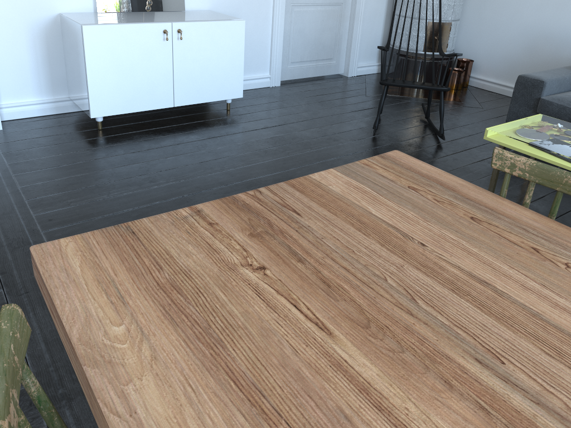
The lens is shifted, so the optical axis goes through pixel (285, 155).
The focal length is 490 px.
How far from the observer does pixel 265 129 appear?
12.1ft

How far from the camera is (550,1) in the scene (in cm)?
458

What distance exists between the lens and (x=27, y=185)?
2.63m

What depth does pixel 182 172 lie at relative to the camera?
2.90 meters

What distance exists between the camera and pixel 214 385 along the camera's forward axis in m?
0.65

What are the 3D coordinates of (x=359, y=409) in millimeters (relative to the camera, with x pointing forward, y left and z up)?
(638, -97, -331)

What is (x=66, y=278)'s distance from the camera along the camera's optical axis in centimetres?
83

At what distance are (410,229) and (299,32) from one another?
405cm

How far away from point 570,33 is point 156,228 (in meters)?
4.69

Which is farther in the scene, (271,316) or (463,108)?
(463,108)

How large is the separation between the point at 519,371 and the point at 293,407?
0.34 metres

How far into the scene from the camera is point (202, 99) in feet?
12.4

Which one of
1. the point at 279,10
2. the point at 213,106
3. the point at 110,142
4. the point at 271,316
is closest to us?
the point at 271,316

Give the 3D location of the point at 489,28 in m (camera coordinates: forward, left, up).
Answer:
(5.11, -2.12, 1.32)

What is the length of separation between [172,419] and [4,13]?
11.3ft

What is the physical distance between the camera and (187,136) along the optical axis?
11.3 feet

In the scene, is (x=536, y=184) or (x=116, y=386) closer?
(x=116, y=386)

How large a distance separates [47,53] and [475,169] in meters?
3.08

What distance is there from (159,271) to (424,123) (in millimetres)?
3492

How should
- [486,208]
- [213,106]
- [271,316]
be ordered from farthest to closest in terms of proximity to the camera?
1. [213,106]
2. [486,208]
3. [271,316]

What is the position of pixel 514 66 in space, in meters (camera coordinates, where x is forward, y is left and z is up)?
(4.96, -2.32, 0.90)

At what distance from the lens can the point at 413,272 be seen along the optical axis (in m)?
0.93

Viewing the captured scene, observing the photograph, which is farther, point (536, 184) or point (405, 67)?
point (405, 67)
